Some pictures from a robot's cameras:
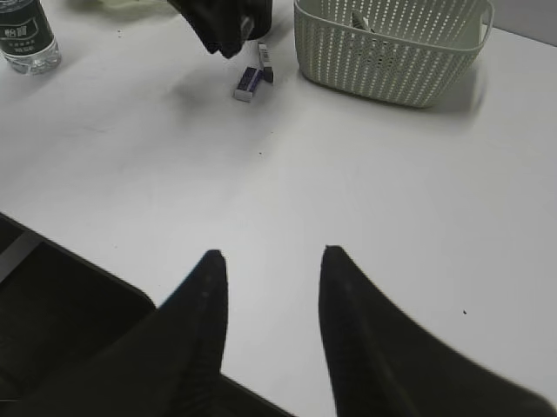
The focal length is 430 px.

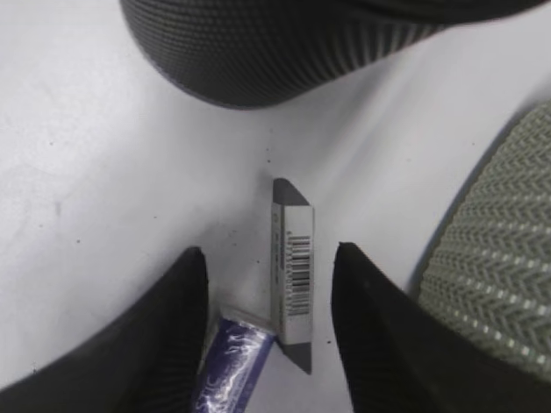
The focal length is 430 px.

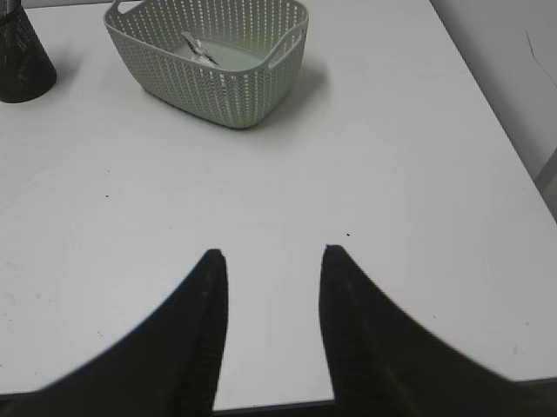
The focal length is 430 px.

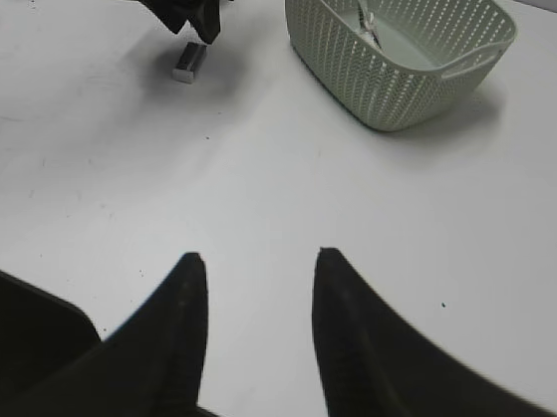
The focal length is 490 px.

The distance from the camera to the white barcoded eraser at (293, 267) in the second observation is 6 inches.
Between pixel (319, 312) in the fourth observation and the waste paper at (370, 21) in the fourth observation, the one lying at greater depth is the waste paper at (370, 21) in the fourth observation.
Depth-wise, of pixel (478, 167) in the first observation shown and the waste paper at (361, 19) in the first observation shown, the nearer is pixel (478, 167) in the first observation shown.
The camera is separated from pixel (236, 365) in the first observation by 13 inches.
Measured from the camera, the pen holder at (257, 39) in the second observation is 3 inches away.
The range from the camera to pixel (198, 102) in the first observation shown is 19 inches.
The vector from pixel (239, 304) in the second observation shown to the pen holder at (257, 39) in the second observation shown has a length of 4 inches.
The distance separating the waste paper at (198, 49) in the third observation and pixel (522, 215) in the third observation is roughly 16 inches.
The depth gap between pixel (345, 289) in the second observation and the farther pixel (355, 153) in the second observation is 2 inches.
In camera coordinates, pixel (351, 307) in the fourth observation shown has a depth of 4 inches.
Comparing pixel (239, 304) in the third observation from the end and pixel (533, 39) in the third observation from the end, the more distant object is pixel (533, 39) in the third observation from the end.
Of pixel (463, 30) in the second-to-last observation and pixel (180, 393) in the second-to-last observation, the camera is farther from pixel (463, 30) in the second-to-last observation.
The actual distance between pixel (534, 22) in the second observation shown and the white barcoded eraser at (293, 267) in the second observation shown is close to 6 inches.
